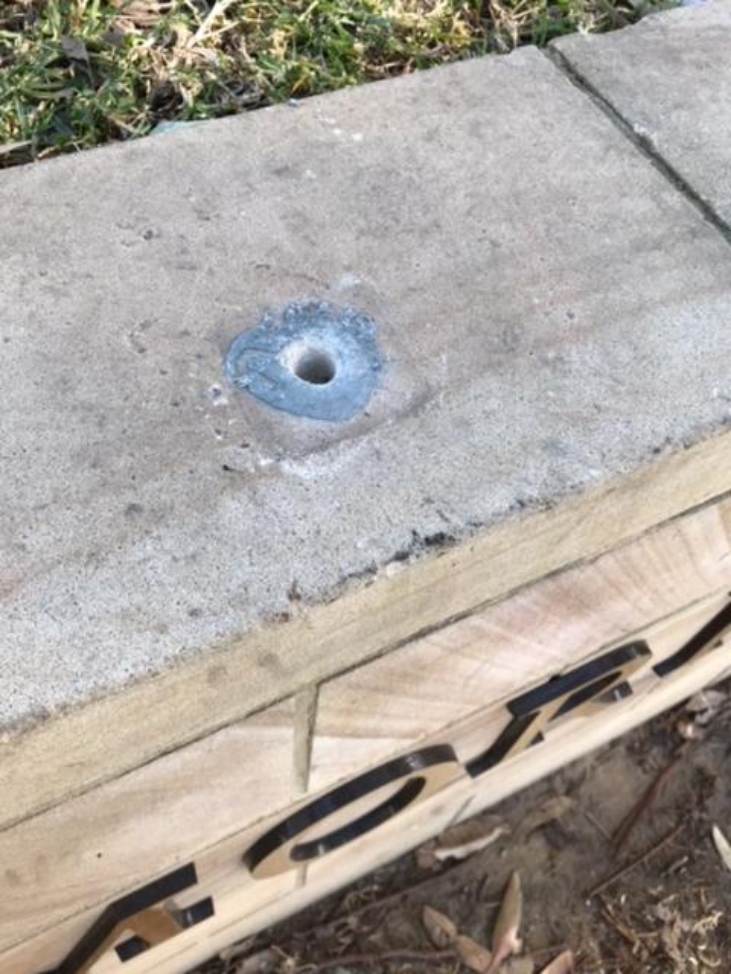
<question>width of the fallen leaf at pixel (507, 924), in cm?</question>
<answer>1.7 centimeters</answer>
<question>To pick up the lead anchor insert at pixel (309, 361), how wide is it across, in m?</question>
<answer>0.067 meters</answer>
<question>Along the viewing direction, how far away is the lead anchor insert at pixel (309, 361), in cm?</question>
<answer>73.1 centimeters</answer>
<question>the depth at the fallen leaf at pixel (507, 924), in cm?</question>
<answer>116.0 centimeters</answer>
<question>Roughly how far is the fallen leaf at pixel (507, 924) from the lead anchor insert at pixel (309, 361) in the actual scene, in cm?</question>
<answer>56.8 centimeters</answer>
